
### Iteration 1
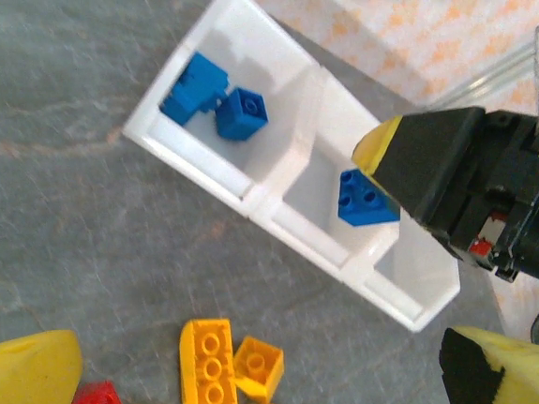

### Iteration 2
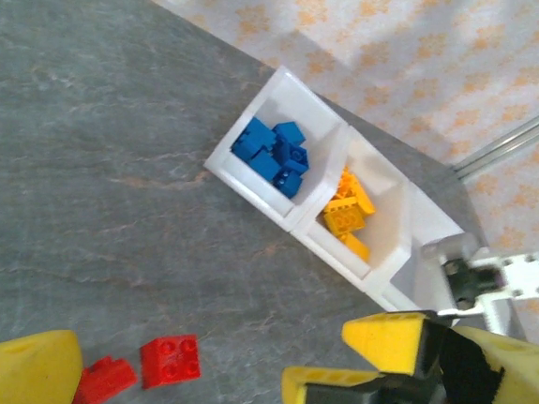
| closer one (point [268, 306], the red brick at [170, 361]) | The red brick at [170, 361] |
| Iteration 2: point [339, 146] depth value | 18.3 inches |
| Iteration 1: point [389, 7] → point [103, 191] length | 21.3 inches |
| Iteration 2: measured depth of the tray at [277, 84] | 18.5 inches |
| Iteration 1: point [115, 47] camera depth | 12.7 inches |
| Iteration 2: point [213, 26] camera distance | 22.5 inches |
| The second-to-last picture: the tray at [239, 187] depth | 11.8 inches |
